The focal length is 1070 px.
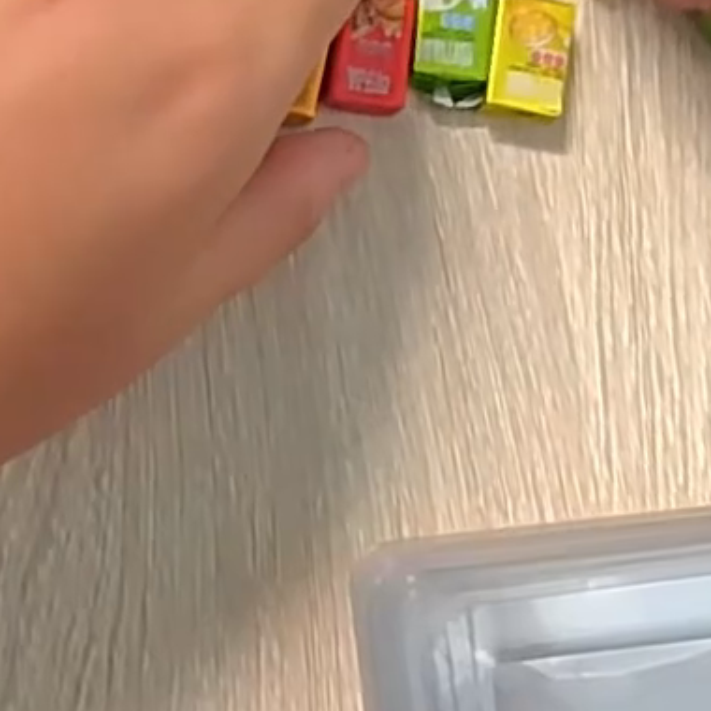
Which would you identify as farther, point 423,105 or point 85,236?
point 423,105

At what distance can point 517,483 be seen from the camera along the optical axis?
0.768ft

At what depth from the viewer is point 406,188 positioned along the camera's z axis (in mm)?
232

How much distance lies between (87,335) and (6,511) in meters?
0.082

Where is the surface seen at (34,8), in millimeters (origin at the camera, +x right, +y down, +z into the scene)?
(-45, -49, 142)

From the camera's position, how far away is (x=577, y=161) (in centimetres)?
23.7

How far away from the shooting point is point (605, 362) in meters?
0.237

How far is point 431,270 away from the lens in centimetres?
23.2

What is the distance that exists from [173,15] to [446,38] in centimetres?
9.2

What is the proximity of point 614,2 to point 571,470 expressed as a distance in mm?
103

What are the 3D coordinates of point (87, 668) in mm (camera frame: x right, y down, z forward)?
(-55, 64, 222)

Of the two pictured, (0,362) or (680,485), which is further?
(680,485)

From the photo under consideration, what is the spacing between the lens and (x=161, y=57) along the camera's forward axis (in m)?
0.146

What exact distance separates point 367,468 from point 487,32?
0.096m

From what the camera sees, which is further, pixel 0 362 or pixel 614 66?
pixel 614 66

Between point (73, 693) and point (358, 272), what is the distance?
0.105 meters

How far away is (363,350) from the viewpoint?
230 millimetres

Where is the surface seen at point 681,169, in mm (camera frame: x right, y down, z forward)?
(71, -41, 240)

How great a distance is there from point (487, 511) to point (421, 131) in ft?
0.269

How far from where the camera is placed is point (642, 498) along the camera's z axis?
23.7 cm

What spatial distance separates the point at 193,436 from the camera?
225 mm
